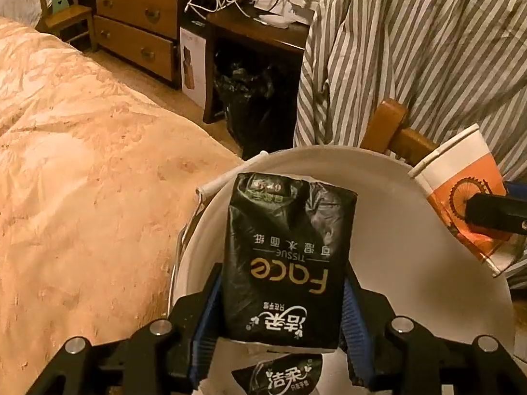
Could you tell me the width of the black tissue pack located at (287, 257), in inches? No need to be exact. It's about 2 inches across.
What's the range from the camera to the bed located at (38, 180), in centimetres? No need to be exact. The bed located at (38, 180) sits about 20 centimetres away.
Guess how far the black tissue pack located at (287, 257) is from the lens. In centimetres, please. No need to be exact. The black tissue pack located at (287, 257) sits about 10 centimetres away.
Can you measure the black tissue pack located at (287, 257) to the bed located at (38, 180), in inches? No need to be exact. It's about 10 inches.
